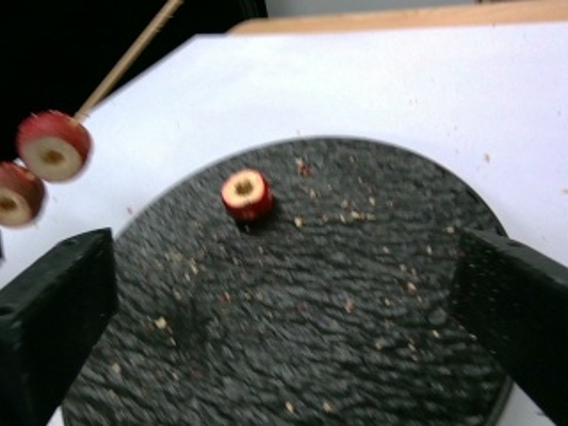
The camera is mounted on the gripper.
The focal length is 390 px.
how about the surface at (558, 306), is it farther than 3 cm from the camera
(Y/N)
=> Y
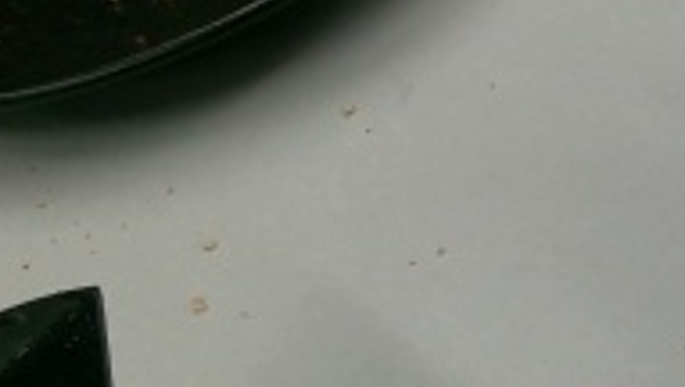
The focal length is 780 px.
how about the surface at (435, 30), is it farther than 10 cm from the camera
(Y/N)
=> Y
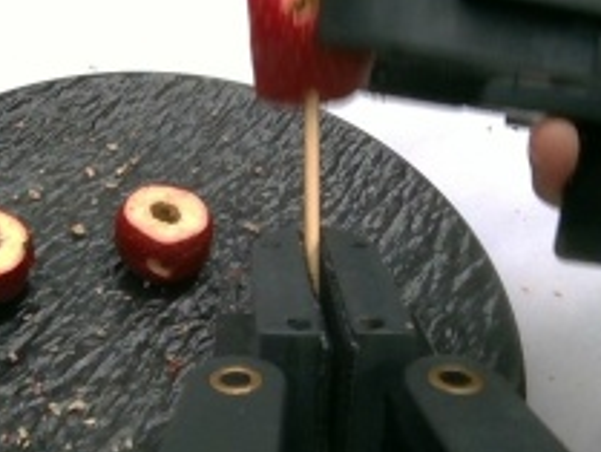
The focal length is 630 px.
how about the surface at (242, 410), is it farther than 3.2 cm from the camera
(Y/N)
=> Y
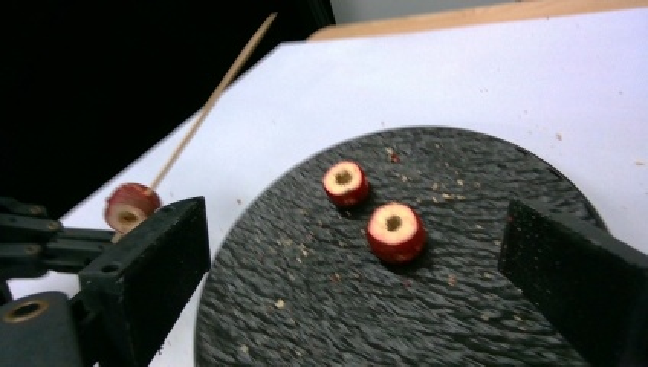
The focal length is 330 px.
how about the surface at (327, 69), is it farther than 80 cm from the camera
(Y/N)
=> N
